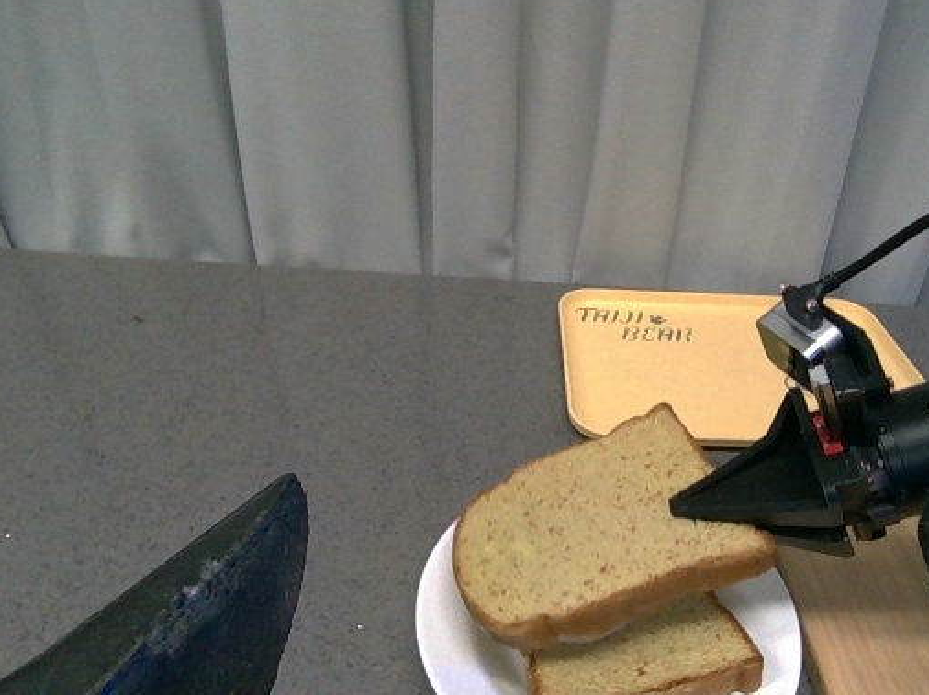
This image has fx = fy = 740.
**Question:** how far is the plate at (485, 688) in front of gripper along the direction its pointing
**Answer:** 0.141 metres

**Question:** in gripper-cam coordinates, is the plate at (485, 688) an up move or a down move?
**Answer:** down

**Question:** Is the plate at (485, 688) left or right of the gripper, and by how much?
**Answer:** left: 0.036 metres

